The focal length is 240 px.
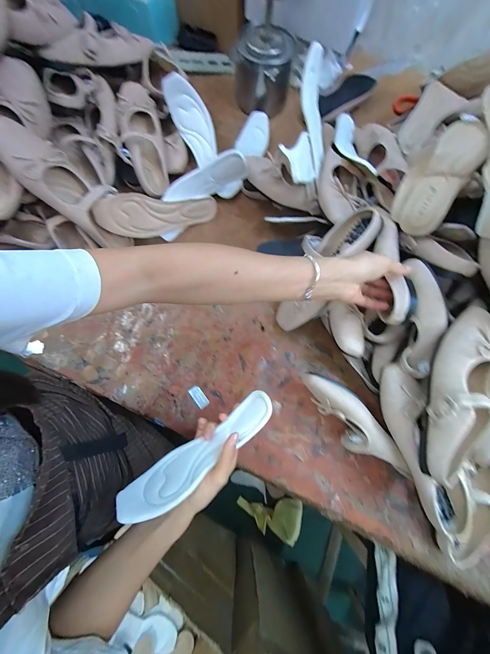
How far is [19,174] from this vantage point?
0.37 meters

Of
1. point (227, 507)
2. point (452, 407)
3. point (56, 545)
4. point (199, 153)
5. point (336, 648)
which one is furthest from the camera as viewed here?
point (227, 507)

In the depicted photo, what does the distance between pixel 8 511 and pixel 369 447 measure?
424 mm

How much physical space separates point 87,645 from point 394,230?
66.0 cm

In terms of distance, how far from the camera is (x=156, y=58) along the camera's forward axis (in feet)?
1.74

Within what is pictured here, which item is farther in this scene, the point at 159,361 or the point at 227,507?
the point at 227,507

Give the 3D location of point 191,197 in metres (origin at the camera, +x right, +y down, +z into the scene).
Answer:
(-0.112, -0.272, 0.498)

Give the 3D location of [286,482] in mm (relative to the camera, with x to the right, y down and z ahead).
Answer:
(72, 273, 417)

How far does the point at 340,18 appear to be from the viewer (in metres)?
0.54

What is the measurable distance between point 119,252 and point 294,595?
1.23 meters

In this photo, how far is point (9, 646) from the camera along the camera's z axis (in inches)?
6.28

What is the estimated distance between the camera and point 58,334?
1.544 feet

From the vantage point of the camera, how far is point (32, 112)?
0.39 meters

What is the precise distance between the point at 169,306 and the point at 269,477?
374 mm

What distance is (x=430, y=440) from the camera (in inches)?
12.43

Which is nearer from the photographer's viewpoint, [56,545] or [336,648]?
[56,545]

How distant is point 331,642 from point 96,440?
901mm

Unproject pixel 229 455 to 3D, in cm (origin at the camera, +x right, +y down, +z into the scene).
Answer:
(-2.1, 16.9, 31.4)

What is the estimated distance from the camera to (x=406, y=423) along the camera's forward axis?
352 millimetres

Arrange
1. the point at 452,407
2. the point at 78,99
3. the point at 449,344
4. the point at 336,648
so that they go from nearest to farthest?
the point at 452,407 < the point at 449,344 < the point at 78,99 < the point at 336,648

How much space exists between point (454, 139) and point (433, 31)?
2.169ft

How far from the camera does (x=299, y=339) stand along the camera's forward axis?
1.561 feet

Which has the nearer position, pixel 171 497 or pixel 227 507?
pixel 171 497
